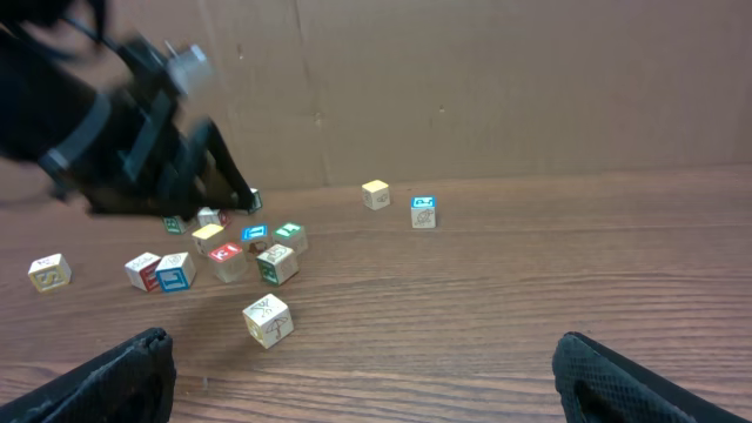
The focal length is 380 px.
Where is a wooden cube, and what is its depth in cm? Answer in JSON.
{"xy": [277, 263], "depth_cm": 40.6}
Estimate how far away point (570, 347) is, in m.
0.091
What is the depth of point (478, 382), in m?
0.282
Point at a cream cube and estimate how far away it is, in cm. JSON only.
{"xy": [424, 203], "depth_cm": 48.0}
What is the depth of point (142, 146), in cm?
23.4
